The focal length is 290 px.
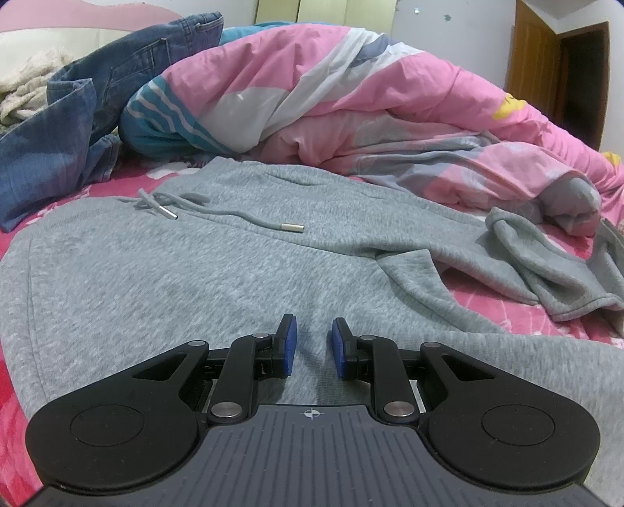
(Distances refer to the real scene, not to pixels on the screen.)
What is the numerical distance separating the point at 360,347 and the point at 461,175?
43.4cm

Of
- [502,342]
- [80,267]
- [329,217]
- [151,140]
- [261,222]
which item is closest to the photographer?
[502,342]

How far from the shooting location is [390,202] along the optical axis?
39.0 centimetres

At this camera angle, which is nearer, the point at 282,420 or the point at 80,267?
the point at 282,420

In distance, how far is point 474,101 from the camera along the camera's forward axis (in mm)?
416

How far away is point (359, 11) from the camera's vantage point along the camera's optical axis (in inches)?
60.04

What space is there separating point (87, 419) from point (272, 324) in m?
0.107

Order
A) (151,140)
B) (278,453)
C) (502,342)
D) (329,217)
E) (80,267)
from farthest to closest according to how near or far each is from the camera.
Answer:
(151,140) > (329,217) > (80,267) > (502,342) > (278,453)

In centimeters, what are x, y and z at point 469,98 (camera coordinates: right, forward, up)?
(28.1, 41.3, 28.3)

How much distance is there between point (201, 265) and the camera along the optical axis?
0.177 m

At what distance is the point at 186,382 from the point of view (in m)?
0.069

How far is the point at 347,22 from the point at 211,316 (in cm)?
224.2

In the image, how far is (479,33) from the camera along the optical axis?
1620mm

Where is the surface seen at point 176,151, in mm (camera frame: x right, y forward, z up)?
(-231, 435, 177)

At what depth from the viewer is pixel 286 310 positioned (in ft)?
0.523

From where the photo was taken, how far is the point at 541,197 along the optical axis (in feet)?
1.448

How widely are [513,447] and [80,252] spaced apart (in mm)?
243

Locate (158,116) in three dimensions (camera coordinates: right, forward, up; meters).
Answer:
(-0.230, 0.352, 0.206)

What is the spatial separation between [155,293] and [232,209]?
0.135 m

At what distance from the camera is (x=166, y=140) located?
405 millimetres

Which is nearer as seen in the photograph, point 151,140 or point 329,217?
point 329,217

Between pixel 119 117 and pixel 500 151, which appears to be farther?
pixel 500 151

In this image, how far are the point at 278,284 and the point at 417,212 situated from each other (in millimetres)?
265
